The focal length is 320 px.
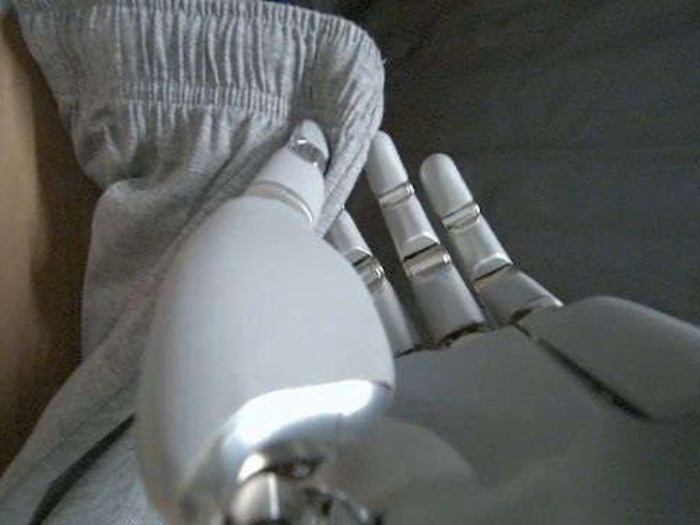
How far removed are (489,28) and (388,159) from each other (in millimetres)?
492

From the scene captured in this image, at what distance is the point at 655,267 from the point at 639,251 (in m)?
0.03

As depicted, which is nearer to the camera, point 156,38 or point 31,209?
point 156,38

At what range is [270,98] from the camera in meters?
0.13

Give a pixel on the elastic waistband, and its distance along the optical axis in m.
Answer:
[210,66], 0.131 m

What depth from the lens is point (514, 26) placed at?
0.50m

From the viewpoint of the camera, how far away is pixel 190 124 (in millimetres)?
134

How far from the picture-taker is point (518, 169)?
0.51 metres

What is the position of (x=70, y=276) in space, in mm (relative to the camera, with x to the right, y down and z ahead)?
(-166, 7, 173)

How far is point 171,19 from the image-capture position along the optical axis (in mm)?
126

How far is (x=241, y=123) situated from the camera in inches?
5.23

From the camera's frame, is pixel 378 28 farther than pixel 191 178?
Yes

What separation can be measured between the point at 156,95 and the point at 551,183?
1.697 ft

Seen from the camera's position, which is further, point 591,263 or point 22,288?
point 591,263

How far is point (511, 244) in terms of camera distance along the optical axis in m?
0.51

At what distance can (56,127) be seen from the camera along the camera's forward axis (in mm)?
168

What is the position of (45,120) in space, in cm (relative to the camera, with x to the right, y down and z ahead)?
(-16.7, -7.2, 16.2)

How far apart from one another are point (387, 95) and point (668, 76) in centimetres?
35.2
